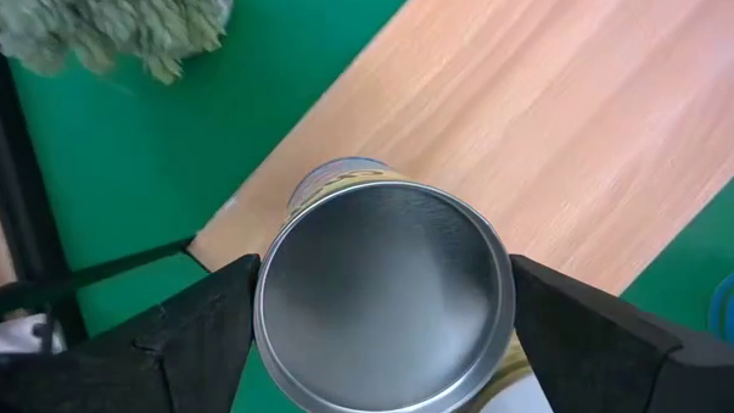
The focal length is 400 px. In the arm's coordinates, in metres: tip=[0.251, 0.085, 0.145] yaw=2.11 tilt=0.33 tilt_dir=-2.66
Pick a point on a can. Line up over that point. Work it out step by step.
Can: at (386, 289)
Going straight down, the gripper lands at: (384, 271)
Offset right in the picture: about 0.000 m
Offset up in the picture: about -0.004 m
Picture right, in the arm's axes = (cos(yaw), sin(yaw)) = (cos(2.11), sin(2.11)) = (-0.513, 0.858)
Picture up, in the arm's axes = (-sin(yaw), cos(yaw)) = (-0.858, -0.513)
Move = offset right * picture right + offset up * picture up = 0.000 * (-0.513, 0.858) + (-0.004) * (-0.858, -0.513) = (0.003, 0.002) m
Target = tip + move = (0.251, 0.085) + (0.003, 0.002) = (0.254, 0.087) m
Distance to move = sqrt(0.003^2 + 0.002^2) = 0.004 m
Lined up before the move (within 0.02 m)? 0.004 < 0.02, so yes
